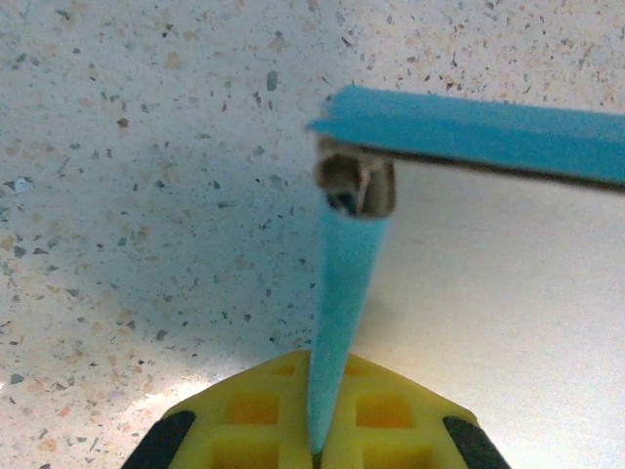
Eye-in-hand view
[INFO] sensor-to-pixel (403,447) distance (centimetres): 5.7
[INFO] range pixel (178,336) to pixel (149,38) (centimetres): 7.9
[INFO] camera-to-pixel (132,411) distance (centimetres): 10.5
[INFO] depth to pixel (442,43) (centimetres): 12.5
[INFO] point-to-point distance pixel (144,425)–pixel (442,43) (centimetres): 14.9
[INFO] dist pixel (142,69) to pixel (132,411) (centimetres): 9.2
[INFO] distance from camera to pixel (149,38) (centimetres): 9.6
[INFO] pixel (144,425) camera range (centimetres): 10.6
